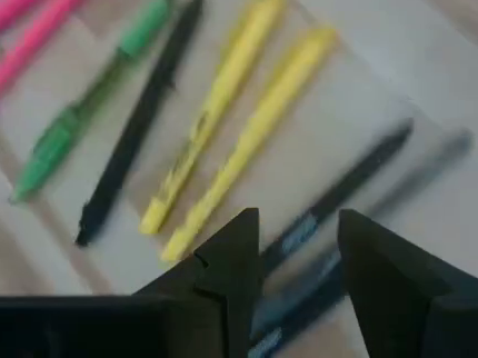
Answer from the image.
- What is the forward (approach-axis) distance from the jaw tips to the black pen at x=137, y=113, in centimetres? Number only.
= 8.2
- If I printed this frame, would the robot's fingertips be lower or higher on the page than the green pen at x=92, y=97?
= lower
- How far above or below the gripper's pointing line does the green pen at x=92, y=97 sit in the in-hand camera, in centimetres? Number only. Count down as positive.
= -2.1
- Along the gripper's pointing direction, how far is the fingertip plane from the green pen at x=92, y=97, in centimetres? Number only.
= 9.1
